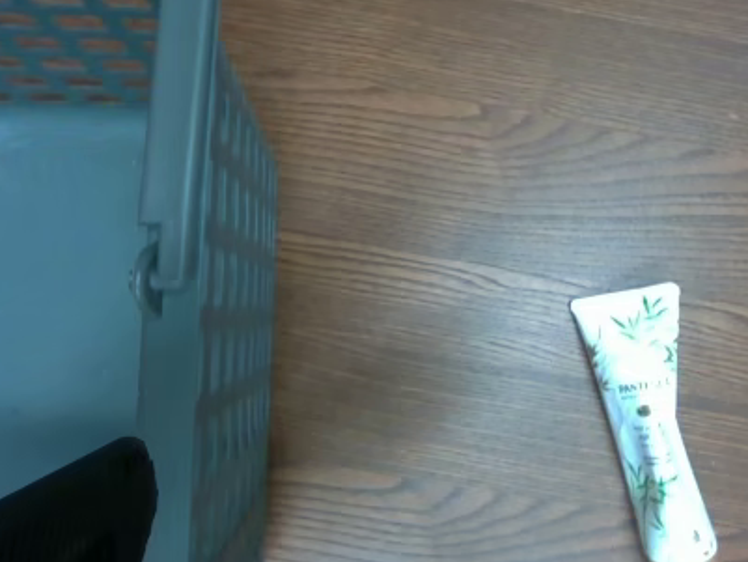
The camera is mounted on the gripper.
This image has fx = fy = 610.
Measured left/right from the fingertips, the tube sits 11.9 cm right.
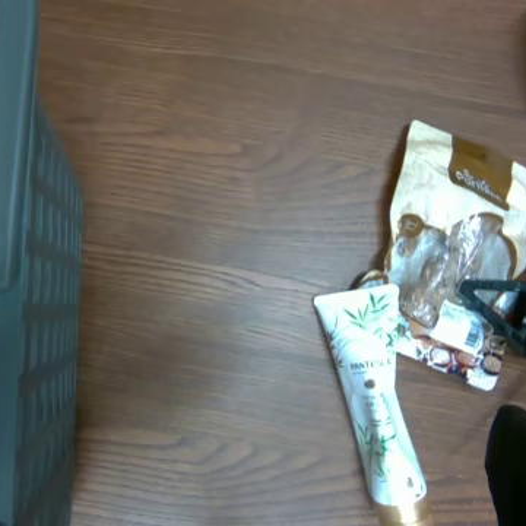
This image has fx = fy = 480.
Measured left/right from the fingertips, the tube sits 12.4 cm right.
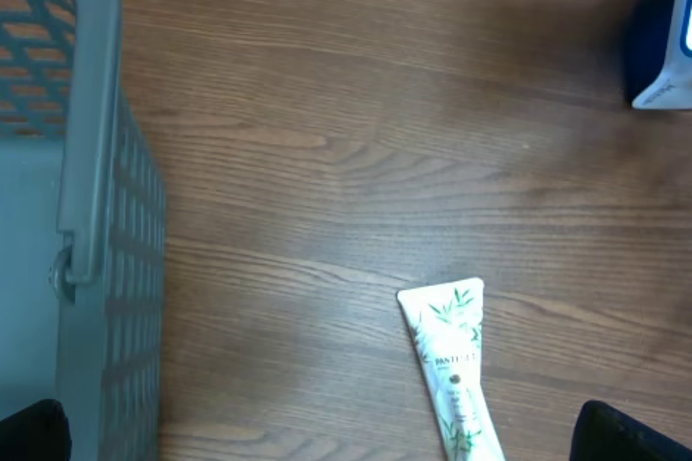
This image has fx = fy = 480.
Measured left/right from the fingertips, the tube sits 11.9 cm right.
